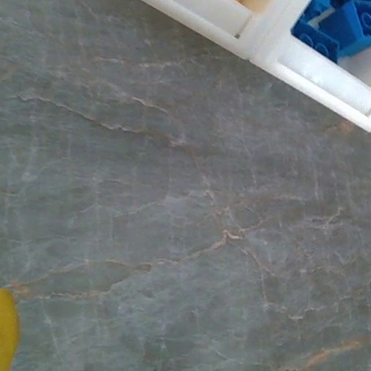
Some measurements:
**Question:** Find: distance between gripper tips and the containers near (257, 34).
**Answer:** 21.7 cm

